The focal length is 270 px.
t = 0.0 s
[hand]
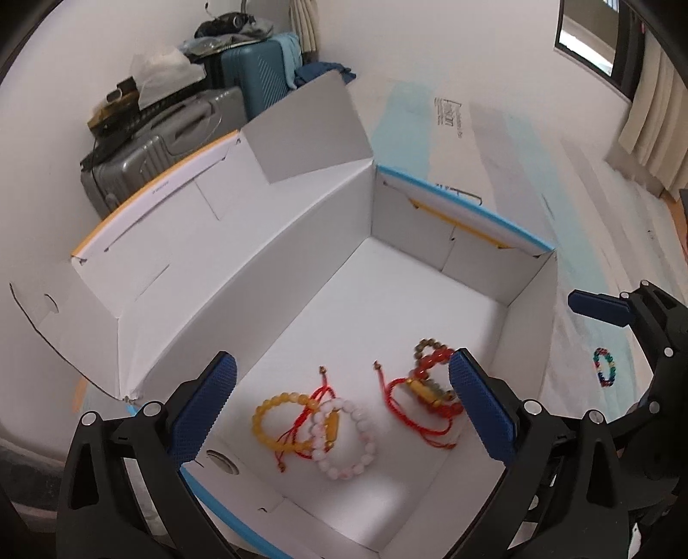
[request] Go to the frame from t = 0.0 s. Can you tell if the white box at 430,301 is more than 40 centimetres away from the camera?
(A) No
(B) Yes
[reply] A
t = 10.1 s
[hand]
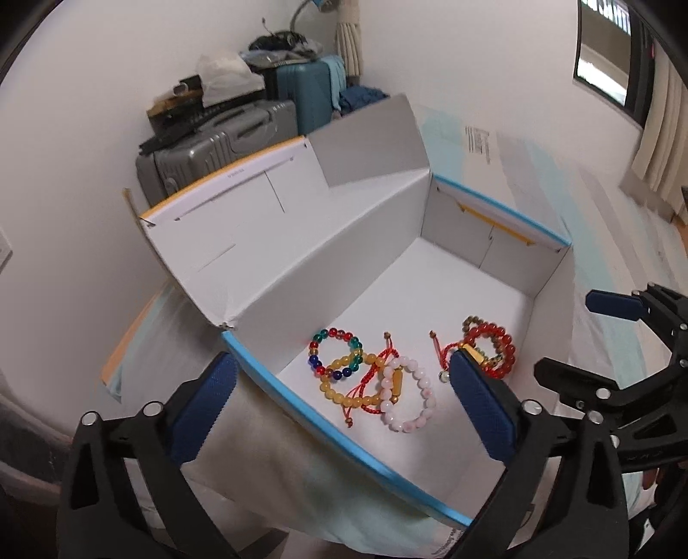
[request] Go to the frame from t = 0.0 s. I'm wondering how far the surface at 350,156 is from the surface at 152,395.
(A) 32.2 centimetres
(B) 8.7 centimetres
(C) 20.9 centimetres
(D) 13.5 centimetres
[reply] A
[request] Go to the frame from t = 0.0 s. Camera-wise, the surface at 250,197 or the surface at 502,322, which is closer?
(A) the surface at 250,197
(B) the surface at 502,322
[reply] B
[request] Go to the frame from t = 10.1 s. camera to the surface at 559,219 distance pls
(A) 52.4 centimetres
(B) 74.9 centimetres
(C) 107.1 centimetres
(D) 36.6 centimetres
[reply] A
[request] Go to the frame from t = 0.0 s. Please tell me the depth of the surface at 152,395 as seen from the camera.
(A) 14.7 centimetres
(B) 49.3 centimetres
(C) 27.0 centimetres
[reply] A
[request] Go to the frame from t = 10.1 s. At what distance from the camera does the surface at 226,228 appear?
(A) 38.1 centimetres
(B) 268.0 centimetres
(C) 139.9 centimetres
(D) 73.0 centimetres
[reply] A
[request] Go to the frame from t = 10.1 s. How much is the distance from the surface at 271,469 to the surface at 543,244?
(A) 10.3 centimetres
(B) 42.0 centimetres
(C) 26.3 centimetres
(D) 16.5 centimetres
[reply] B
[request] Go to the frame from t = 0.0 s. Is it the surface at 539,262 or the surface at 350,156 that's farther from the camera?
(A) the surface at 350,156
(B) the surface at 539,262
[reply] A
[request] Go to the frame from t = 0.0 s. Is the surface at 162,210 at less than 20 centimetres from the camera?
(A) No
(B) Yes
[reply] A
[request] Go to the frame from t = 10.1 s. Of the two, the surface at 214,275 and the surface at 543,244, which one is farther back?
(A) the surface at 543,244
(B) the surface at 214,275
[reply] B
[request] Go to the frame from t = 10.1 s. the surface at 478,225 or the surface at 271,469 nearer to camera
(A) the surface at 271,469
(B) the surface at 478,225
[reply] A
